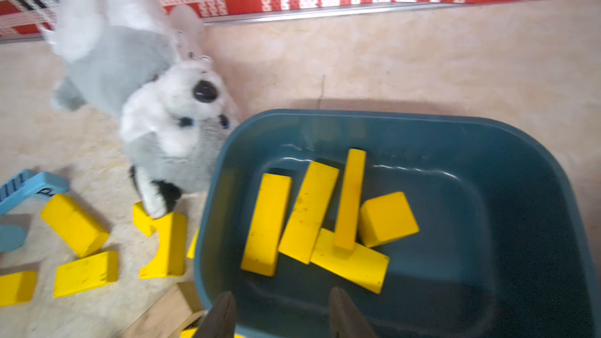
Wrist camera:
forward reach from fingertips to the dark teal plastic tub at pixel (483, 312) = 54 millimeters
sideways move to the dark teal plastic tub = right: 159 millimeters
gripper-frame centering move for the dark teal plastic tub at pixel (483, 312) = right: 159 millimeters; down: 78 millimeters
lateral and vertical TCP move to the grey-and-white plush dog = left: 129 millimeters; up: 78 millimeters
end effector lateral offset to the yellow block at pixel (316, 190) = right: 34 millimeters
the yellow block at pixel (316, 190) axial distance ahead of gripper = 131 millimeters
